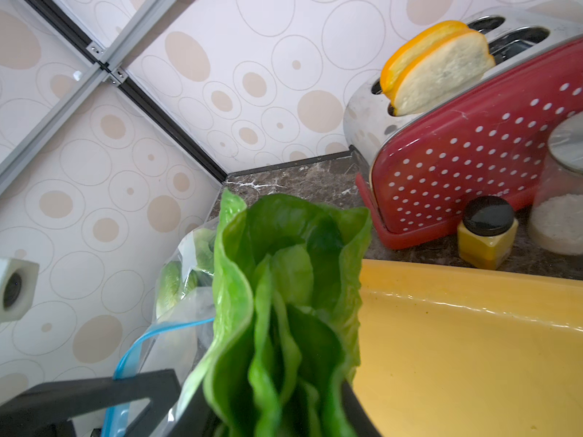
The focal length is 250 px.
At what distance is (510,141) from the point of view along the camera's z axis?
0.923ft

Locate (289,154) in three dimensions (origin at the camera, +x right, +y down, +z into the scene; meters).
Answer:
(-0.008, -0.170, 0.702)

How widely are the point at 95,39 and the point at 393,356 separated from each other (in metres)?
0.850

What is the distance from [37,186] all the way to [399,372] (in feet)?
2.435

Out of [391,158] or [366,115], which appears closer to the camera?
[391,158]

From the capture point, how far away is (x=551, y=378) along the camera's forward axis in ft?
0.913

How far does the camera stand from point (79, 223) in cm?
53.9

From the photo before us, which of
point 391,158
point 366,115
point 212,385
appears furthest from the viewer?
point 366,115

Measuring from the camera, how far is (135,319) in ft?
2.094

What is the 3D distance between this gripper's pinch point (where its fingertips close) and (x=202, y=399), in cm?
3.7

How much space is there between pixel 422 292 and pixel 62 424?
0.386m

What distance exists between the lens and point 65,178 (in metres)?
0.517

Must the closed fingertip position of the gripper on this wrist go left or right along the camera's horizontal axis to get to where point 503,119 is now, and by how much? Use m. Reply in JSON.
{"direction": "right", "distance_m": 0.220}

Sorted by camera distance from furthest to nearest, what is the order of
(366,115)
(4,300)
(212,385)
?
(366,115)
(4,300)
(212,385)

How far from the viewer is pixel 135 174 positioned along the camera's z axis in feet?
2.118

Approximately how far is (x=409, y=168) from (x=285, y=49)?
334 mm

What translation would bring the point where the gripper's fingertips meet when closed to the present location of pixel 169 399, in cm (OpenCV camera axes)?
(-6.4, 4.9, 4.3)

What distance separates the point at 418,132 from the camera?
10.90 inches

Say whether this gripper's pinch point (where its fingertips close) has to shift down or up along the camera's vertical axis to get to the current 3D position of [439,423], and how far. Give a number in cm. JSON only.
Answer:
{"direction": "down", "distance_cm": 17.1}

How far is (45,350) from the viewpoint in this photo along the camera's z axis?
486 mm

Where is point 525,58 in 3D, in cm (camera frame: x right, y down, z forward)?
(22.3, -14.3, 25.1)

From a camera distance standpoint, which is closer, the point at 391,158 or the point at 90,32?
the point at 391,158

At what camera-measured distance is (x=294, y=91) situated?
53.4 centimetres

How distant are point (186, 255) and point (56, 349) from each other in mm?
344

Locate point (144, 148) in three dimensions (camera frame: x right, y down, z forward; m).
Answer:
(-0.421, -0.186, 0.665)

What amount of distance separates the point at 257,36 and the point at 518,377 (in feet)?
1.963

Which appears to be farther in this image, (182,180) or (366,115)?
(182,180)
